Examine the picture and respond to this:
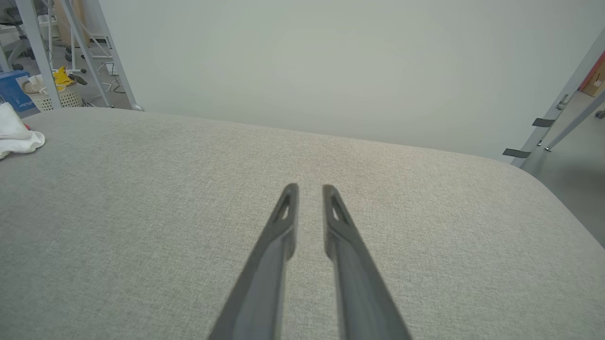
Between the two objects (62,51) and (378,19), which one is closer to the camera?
(378,19)

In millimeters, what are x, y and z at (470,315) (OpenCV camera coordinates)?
(151, 132, 202)

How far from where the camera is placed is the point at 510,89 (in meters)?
0.513

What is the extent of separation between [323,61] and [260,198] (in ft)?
1.384

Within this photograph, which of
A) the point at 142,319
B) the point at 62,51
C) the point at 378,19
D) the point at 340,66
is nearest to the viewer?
the point at 142,319

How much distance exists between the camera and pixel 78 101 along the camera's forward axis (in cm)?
127.4

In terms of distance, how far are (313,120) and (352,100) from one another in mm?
126

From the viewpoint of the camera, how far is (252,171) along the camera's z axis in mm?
336

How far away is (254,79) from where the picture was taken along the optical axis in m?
0.641

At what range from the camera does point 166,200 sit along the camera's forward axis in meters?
0.282

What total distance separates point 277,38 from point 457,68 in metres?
0.423

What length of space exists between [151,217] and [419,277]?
0.296 m

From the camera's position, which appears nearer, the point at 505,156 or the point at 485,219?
the point at 485,219

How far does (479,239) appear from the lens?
10.59 inches

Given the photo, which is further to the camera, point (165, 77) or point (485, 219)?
point (165, 77)

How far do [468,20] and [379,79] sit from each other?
202 mm

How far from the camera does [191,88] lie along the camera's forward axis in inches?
27.76

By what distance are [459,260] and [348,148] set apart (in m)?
0.239

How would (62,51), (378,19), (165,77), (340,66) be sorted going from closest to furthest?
(378,19) < (340,66) < (165,77) < (62,51)

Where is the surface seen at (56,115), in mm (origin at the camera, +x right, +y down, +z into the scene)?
(-525, -114, 472)

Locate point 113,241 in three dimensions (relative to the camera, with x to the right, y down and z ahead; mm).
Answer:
(-198, 76, 238)

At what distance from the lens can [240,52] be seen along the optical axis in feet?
1.980

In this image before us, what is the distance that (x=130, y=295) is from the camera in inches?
7.91
